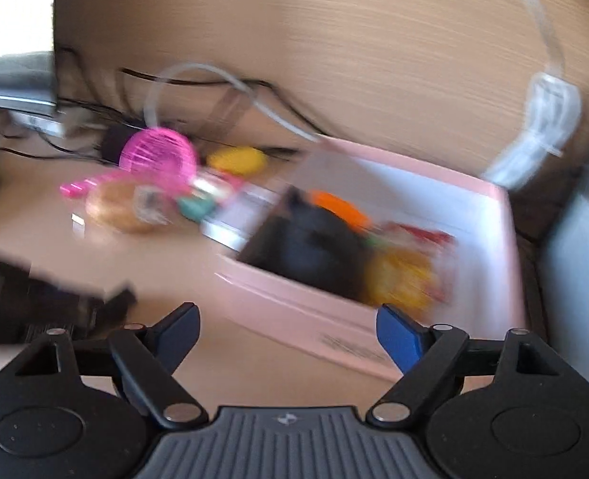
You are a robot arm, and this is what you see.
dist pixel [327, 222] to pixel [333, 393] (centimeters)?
Around 13.2 centimeters, point to point.
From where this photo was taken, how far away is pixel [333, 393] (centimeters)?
It's about 25.7 centimeters away.
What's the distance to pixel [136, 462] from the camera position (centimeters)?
Maybe 4.4 centimeters.
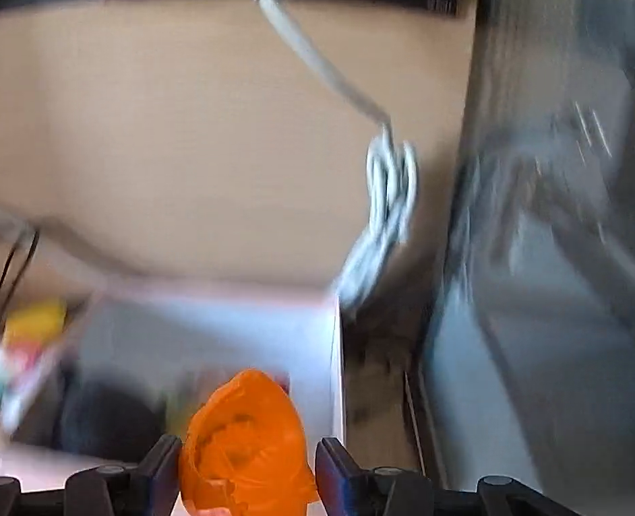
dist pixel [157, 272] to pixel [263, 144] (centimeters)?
Around 16.8 centimeters, point to point.
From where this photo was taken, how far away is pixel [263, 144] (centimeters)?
It's about 43.7 centimeters away.
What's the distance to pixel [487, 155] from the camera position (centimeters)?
Maybe 32.4 centimeters.
